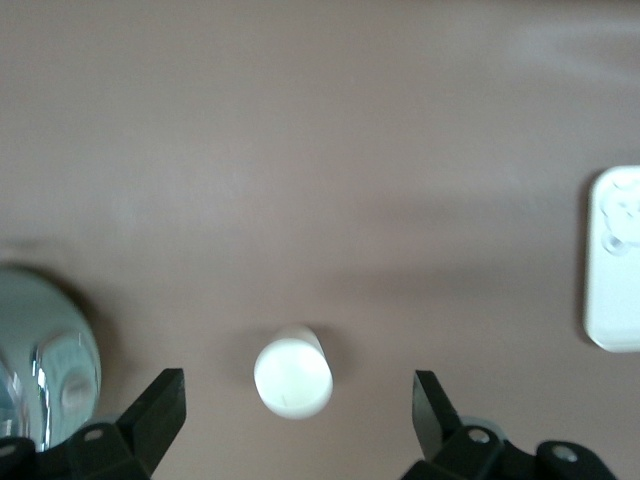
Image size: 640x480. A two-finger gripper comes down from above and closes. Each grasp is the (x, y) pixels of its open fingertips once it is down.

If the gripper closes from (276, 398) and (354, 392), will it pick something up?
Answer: No

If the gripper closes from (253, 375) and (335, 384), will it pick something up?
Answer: Yes

